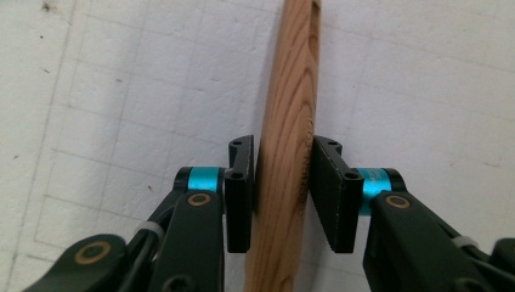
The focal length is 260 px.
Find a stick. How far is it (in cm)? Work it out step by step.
Position in the image: (286, 110)
Opposite edges: (260, 143), (310, 149)
Apparent size = sqrt((310 - 260)^2 + (149 - 143)^2) = 50 px
True size ≈ 1.7 cm
Depth = focal length * true size / apparent size = 260 * 1.7 / 50 = 8.8 cm
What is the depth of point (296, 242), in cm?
8.4
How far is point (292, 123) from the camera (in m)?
0.085
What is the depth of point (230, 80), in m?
0.110
